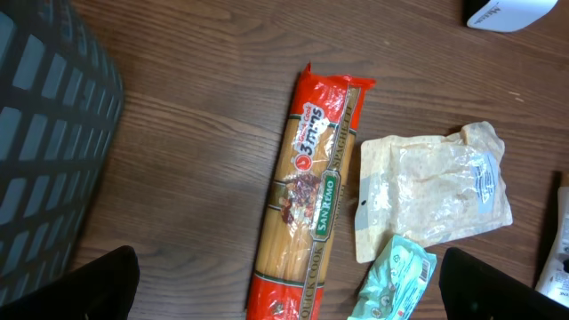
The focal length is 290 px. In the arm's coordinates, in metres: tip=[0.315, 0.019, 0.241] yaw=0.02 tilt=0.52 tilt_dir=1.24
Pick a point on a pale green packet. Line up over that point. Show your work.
Pale green packet: pixel (400, 275)
Spot straight below the gripper: (243, 195)
Error right in the picture ≈ 0.187 m
Error up in the picture ≈ -0.093 m
Picture right, in the arm's axes = (cos(yaw), sin(yaw)) = (cos(0.02), sin(0.02)) = (1.000, 0.020)
Picture up, in the arm's axes = (-sin(yaw), cos(yaw)) = (-0.020, 1.000)
Move = error right × picture right + error up × picture up = 0.187 × (1.000, 0.020) + (-0.093) × (-0.020, 1.000) = (0.189, -0.089) m
Target = tip + move = (0.315, 0.019) + (0.189, -0.089) = (0.504, -0.070) m
Distance to move = √(0.189² + (-0.089)²) = 0.209 m
Lined up to begin with (within 0.02 m)? 0.209 ≥ 0.02, so no
